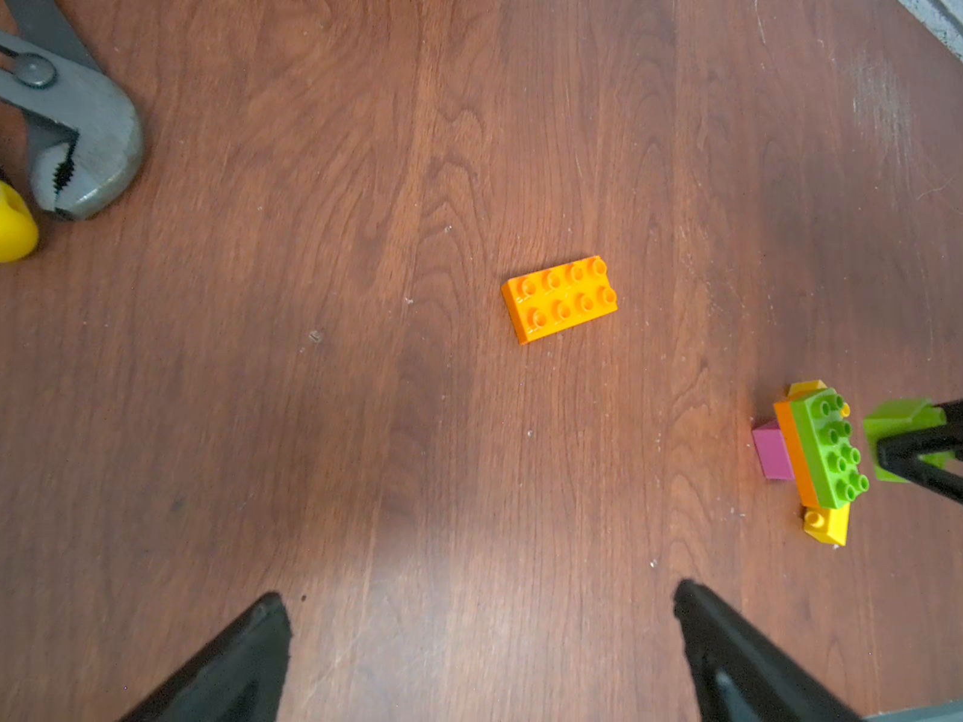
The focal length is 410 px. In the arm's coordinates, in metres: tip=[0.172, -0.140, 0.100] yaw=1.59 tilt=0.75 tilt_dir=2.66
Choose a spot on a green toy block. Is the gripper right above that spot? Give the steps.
Green toy block: pixel (820, 456)
Going straight down, the gripper lands at: (400, 528)
Gap right in the picture ≈ 0.257 m
Gap up in the picture ≈ 0.027 m
Picture right, in the arm's axes = (cos(yaw), sin(yaw)) = (cos(1.59), sin(1.59)) = (-0.019, 1.000)
Picture up, in the arm's axes = (-sin(yaw), cos(yaw)) = (-1.000, -0.019)
Move = gap right × picture right + gap up × picture up = 0.257 × (-0.019, 1.000) + 0.027 × (-1.000, -0.019) = (-0.032, 0.256) m
Goal = tip + move = (0.172, -0.140) + (-0.032, 0.256) = (0.140, 0.116) m
Length of the move = √((-0.032)² + 0.256²) = 0.258 m
Lined up (within 0.02 m)? 0.258 ≥ 0.02, so no
